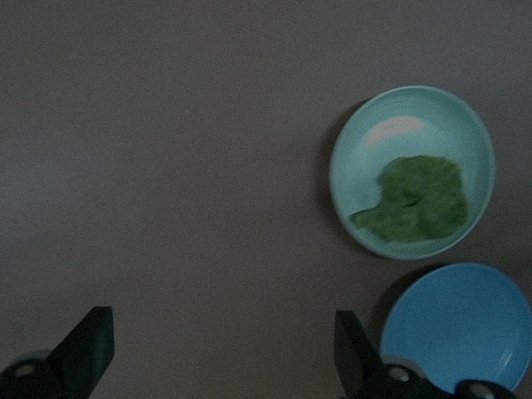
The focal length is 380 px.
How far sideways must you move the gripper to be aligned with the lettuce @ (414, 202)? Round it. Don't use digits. Right twenty-one centimetres
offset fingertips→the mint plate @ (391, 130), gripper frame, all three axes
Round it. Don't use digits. Right eighteen centimetres, then up ten centimetres, then forward thirty centimetres
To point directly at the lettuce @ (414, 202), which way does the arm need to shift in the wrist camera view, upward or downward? Up
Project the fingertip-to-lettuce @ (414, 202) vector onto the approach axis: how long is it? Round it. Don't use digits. Twenty-nine centimetres
